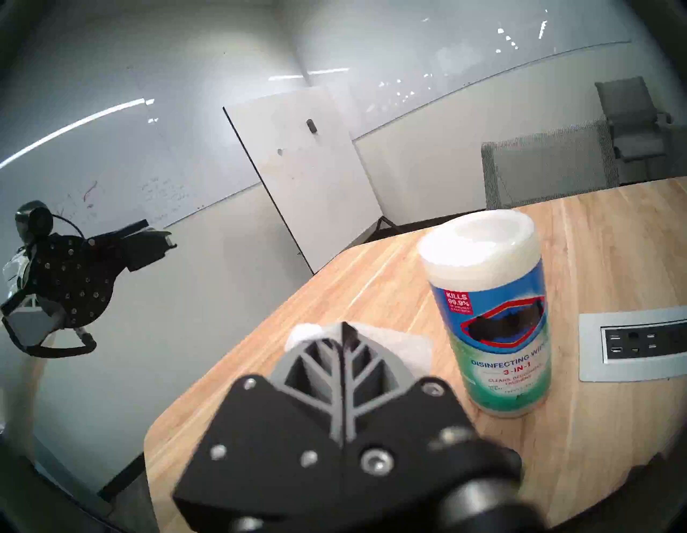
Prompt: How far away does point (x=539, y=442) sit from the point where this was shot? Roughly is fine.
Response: About 22 cm

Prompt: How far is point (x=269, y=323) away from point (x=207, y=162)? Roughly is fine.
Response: About 165 cm

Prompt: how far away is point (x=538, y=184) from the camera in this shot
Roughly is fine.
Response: About 80 cm

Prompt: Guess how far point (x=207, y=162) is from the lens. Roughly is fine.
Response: About 189 cm

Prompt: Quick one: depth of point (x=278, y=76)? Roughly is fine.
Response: About 242 cm

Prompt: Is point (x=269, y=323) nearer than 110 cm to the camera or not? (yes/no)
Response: Yes

